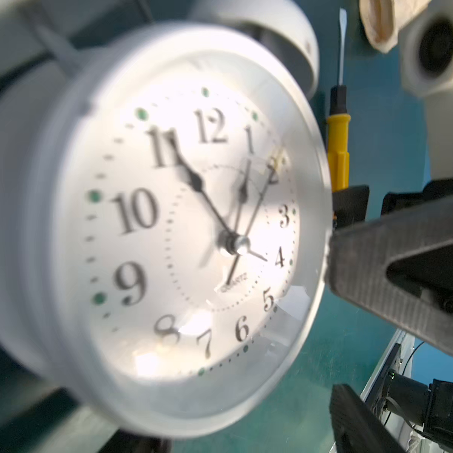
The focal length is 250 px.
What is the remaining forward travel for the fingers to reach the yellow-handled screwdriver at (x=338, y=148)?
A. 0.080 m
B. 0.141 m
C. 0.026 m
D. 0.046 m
B
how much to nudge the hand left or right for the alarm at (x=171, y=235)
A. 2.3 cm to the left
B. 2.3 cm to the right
A
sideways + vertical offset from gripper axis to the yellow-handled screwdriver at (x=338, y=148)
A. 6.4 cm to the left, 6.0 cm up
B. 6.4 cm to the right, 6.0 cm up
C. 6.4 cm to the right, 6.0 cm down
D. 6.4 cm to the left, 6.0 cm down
B
